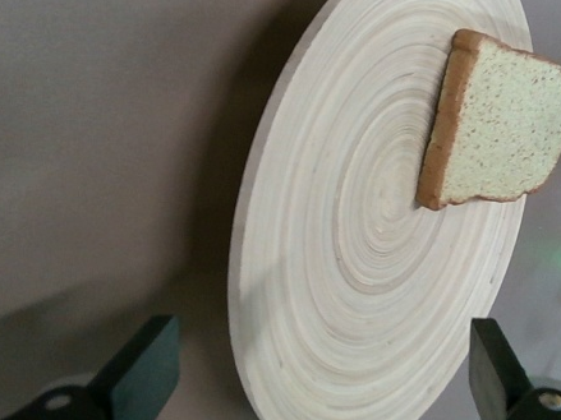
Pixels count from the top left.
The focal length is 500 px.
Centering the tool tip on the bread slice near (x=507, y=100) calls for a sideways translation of 0.11 m right.
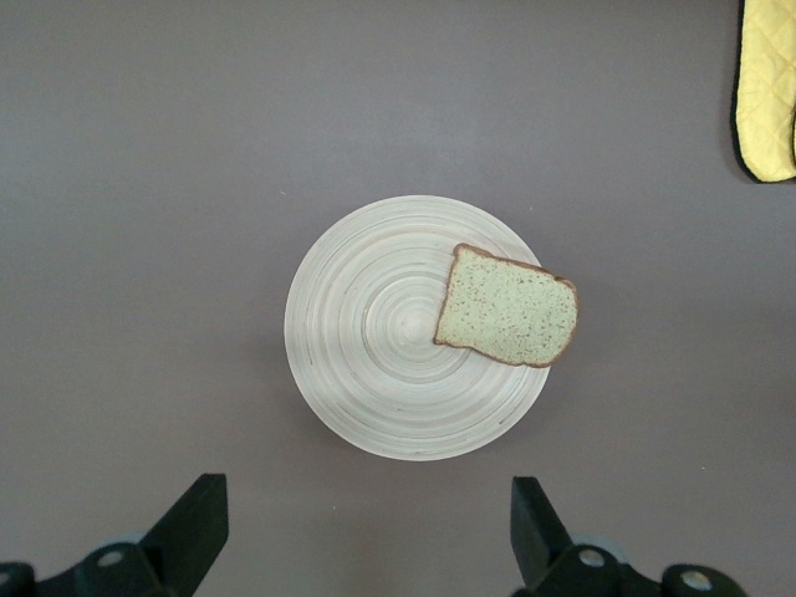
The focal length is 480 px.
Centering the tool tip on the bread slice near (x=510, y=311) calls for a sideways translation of 0.13 m right.
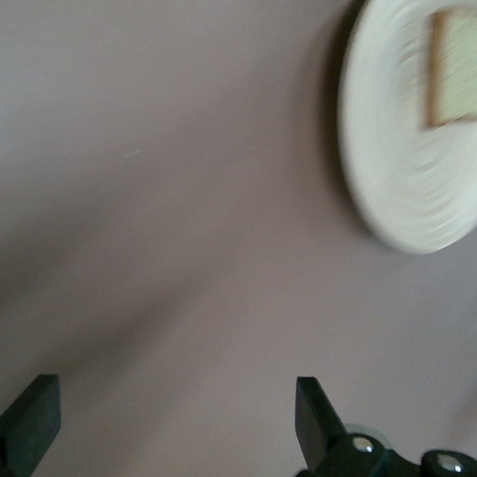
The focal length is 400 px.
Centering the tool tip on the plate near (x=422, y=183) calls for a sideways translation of 0.25 m right.
